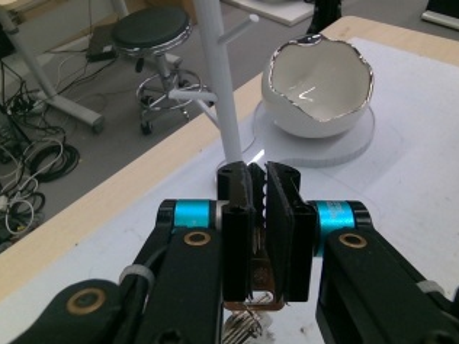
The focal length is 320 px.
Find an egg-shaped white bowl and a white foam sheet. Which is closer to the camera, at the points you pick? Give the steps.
Egg-shaped white bowl: pixel (318, 71), depth ≈ 42.6 cm
White foam sheet: pixel (439, 177), depth ≈ 37.1 cm
Comparison: 37.1 < 42.6
Answer: white foam sheet
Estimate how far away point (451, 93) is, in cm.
46.3
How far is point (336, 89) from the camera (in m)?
0.421
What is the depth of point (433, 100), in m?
0.457
